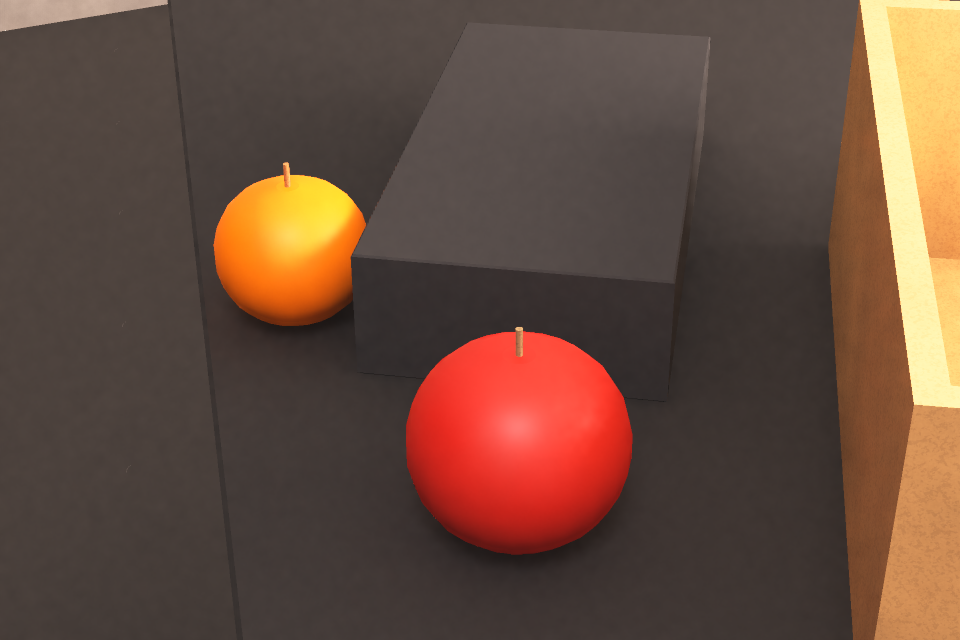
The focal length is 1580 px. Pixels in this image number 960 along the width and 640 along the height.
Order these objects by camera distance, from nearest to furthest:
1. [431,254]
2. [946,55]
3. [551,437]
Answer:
[551,437]
[431,254]
[946,55]

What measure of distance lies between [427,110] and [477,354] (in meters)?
0.226

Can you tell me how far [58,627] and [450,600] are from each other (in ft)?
4.157

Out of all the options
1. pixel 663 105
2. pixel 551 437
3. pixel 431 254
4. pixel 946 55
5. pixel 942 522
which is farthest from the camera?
pixel 663 105

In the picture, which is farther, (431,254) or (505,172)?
(505,172)

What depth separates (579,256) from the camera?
23.96 inches

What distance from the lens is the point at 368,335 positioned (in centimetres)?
63.0

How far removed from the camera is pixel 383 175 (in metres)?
0.791

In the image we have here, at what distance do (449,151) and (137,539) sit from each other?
1.231 meters

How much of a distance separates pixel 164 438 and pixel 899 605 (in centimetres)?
161.4

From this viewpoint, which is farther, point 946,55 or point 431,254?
point 946,55

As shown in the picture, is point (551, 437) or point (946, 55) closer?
point (551, 437)

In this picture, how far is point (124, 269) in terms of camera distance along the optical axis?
2334mm

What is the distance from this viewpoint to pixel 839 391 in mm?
619

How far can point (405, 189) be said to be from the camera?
65.7cm

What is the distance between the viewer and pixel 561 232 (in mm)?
625

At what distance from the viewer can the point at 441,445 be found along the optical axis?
51.2 cm

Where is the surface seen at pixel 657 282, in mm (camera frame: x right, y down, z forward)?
(67, -14, 593)

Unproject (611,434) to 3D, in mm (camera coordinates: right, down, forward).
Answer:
(43, 37, 517)

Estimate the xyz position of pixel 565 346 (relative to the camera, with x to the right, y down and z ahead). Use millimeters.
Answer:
(29, 9, 533)

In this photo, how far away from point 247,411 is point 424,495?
11.9cm

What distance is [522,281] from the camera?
0.604m

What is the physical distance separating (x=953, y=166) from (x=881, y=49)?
3.74 inches
